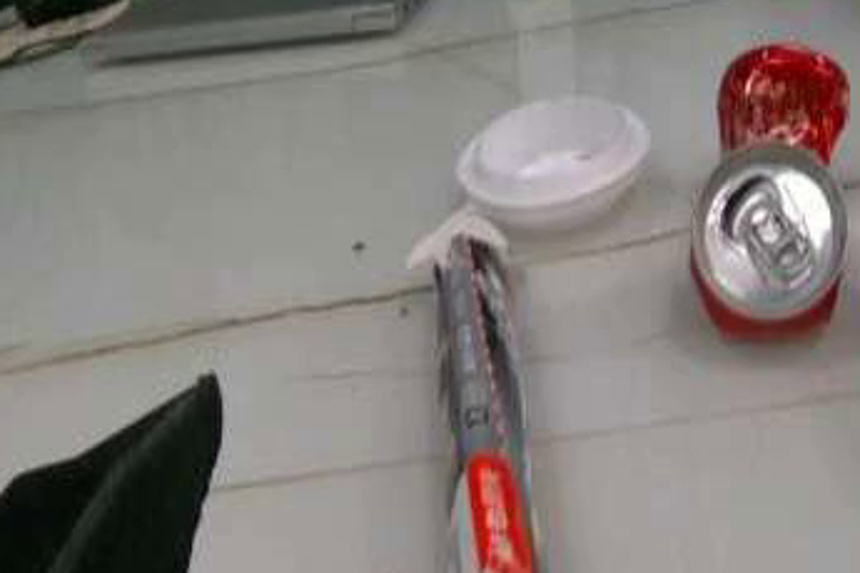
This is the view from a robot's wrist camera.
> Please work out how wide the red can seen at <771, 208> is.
~48 millimetres
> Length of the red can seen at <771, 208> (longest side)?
~113 millimetres
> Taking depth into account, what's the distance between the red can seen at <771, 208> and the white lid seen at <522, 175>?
~125 millimetres
